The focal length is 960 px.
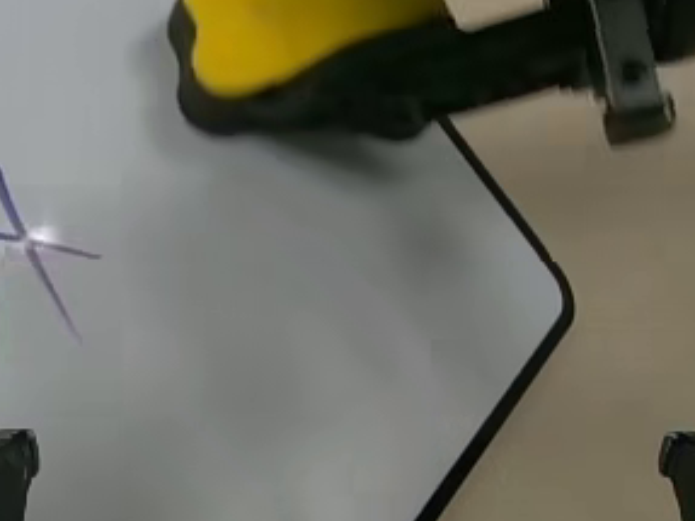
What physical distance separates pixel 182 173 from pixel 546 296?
120mm

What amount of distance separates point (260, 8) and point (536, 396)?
4.91 inches

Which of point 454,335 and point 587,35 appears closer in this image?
point 587,35

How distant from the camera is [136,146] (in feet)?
0.740

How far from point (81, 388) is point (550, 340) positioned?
14.6 centimetres

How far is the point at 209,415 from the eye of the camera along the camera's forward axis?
204 mm

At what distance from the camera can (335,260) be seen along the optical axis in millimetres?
246

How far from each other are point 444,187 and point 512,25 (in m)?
0.079

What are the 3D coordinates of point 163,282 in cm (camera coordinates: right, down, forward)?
(-4.1, 0.5, 21.2)

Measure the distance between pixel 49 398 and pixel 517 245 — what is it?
158 mm

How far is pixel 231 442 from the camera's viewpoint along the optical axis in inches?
8.04

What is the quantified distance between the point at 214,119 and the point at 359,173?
5.1 centimetres

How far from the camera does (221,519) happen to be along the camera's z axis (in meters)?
0.194

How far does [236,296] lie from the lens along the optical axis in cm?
22.2

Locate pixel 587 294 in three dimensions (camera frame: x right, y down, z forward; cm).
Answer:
(7.3, 1.1, 30.1)

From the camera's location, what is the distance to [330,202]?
0.833ft

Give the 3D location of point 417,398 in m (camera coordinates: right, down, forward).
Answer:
(0.018, 0.035, 0.242)

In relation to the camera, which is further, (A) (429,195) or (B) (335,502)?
(A) (429,195)

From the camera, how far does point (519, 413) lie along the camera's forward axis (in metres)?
0.258

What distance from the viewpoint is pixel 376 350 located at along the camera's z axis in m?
0.241
